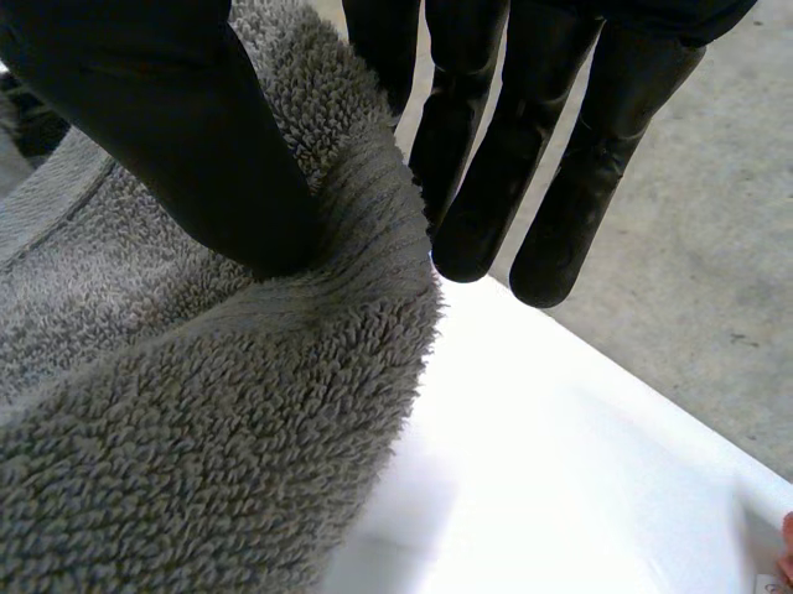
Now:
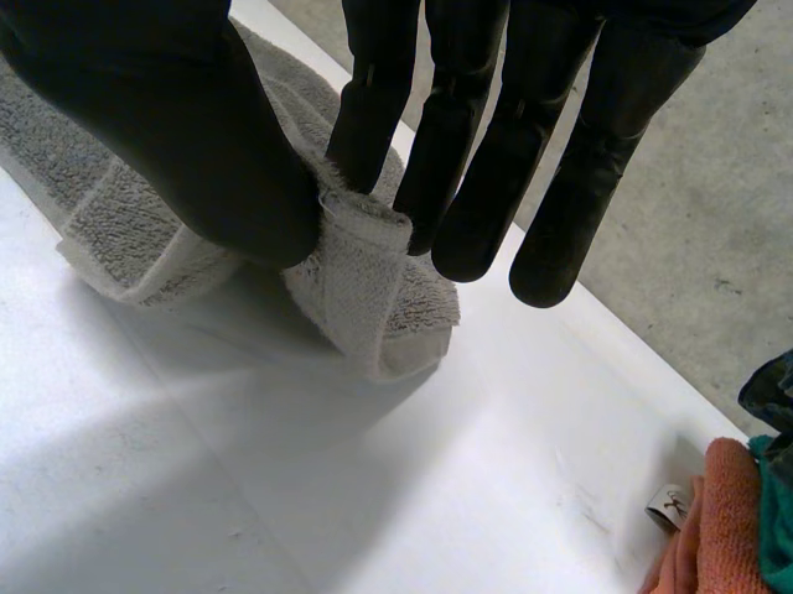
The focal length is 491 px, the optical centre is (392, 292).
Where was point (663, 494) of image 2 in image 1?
[761, 589]
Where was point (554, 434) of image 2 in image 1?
[645, 545]
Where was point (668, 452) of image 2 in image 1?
[741, 530]
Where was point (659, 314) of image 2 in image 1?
[682, 374]
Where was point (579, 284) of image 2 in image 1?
[599, 353]
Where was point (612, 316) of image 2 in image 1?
[637, 381]
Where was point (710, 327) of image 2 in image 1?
[734, 381]
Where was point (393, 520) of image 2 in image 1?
out of view
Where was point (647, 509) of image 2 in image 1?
out of view
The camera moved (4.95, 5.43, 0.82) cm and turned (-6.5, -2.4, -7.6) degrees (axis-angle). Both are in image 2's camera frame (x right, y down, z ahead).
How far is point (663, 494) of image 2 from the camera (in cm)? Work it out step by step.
Same point in image 1: (761, 589)
Lens distortion: small
Without the rotation = (761, 589) rotated by (6.5, 2.4, 7.6) degrees = (731, 570)
Disparity in y = 570 - 494 = 76 px
Pixels from centre = 570 - 292 = 278 px
Depth = (focal length * move down - pixels from centre * move ahead) / disparity = (491 * 5.43 - 278 * 0.82) / 76 = (2666.13 - 227.96) / 76 = 2438.17 / 76 = 32.1 cm
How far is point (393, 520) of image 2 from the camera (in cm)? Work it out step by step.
Same point in image 1: out of view, so can't triangulate
Estimated depth ≈ 18.8 cm
